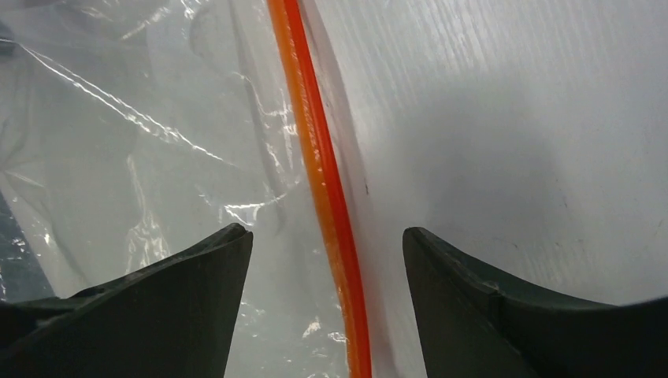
Pixel (632, 190) lies at roughly 5.3 inches from the camera.
A string stretched from pixel (478, 104) to pixel (175, 178) would measure 7.1 inches.
The z-distance from the camera to pixel (236, 54) is 7.1 inches.
